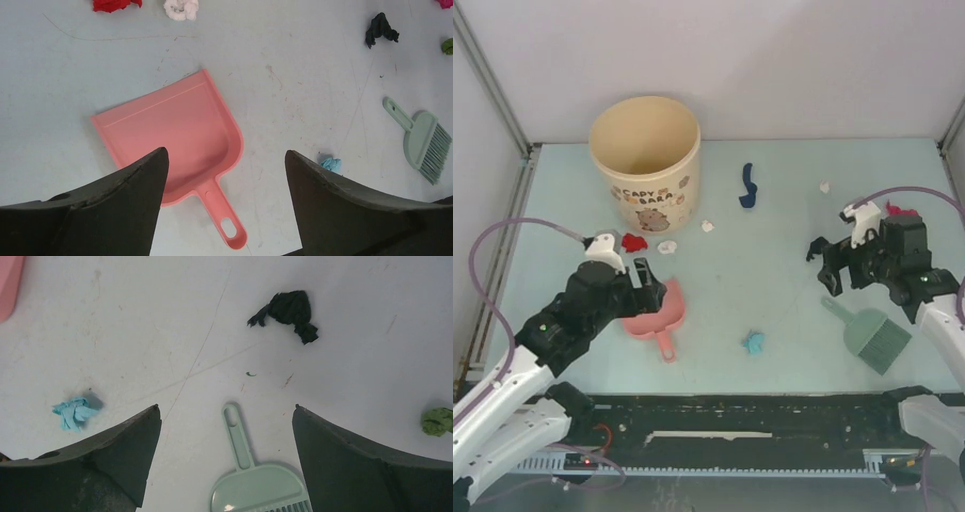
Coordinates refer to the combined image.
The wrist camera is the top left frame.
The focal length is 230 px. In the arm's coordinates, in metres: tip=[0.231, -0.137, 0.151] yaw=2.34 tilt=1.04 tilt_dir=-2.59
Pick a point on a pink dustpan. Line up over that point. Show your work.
Pink dustpan: at (176, 133)
Going straight down, the gripper lands at: (185, 156)
Error right in the picture ~ -0.011 m
Error up in the picture ~ 0.027 m
Picture right, in the arm's axes = (cos(yaw), sin(yaw)) = (cos(2.34), sin(2.34)) = (-0.696, 0.718)
Picture up, in the arm's axes = (-sin(yaw), cos(yaw)) = (-0.718, -0.696)
Move = error right * picture right + error up * picture up = -0.011 * (-0.696, 0.718) + 0.027 * (-0.718, -0.696) = (-0.012, -0.027) m
Target = tip + move = (0.231, -0.137) + (-0.012, -0.027) = (0.219, -0.164) m
Distance to move = sqrt((-0.012)**2 + (-0.027)**2) = 0.030 m
Lined up before the move (within 0.02 m)? 0.030 >= 0.02, so no
